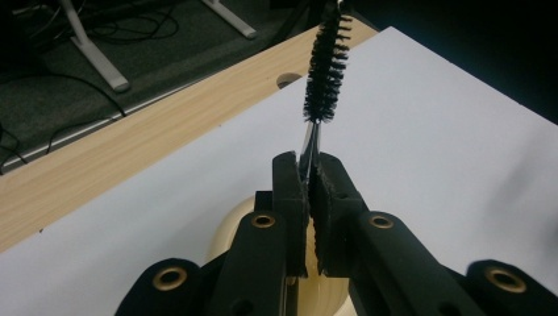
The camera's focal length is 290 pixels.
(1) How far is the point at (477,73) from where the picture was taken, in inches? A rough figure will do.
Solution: Maybe 21in.
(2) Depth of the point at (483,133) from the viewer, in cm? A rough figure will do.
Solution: Maybe 40cm.
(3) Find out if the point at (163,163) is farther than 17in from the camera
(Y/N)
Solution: N
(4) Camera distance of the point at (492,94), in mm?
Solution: 453mm from the camera.
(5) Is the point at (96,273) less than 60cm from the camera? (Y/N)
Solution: Y
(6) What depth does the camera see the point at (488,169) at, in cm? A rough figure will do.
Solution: Maybe 37cm.
